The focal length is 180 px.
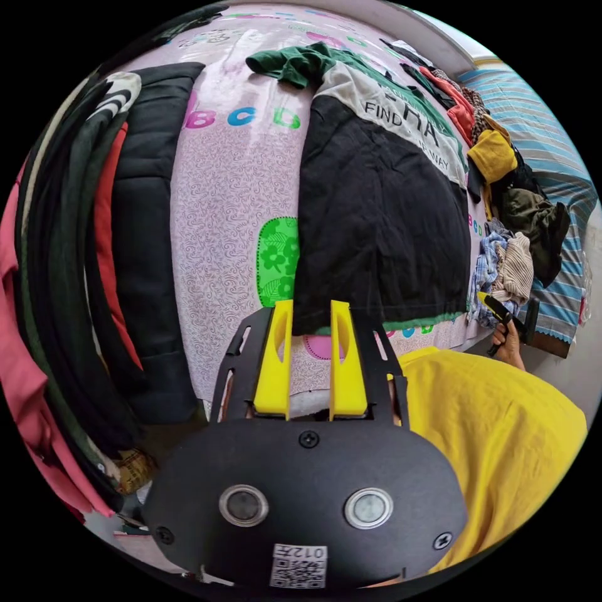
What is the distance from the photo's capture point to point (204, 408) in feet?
0.717

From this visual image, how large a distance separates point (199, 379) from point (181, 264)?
0.154 metres

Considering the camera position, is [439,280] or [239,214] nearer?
[239,214]

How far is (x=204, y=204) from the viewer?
0.165 metres

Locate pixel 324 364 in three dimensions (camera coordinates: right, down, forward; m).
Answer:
(0.031, 0.091, 0.262)

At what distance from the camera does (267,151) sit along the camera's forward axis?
16.5 centimetres

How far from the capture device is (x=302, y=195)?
0.648 ft

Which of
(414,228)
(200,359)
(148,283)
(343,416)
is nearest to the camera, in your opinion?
(343,416)

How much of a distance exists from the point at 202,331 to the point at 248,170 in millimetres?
201

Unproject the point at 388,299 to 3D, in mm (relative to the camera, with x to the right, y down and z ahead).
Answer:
(143, -12, 277)

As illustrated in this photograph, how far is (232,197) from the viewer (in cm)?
16.5

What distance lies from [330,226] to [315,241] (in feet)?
0.107

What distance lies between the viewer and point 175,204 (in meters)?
0.158

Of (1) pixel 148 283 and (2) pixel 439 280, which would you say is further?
(2) pixel 439 280

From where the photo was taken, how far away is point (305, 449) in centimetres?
4.4

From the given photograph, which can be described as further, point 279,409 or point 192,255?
point 192,255

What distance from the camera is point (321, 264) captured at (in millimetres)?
221

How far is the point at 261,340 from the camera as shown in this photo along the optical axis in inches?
3.51

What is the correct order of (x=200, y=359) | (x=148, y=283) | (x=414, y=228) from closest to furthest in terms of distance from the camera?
(x=148, y=283), (x=200, y=359), (x=414, y=228)

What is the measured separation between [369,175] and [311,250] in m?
0.167

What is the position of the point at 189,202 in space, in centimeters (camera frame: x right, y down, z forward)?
(-13.9, -12.5, 16.2)

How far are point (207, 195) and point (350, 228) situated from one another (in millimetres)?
191

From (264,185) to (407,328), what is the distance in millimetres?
341
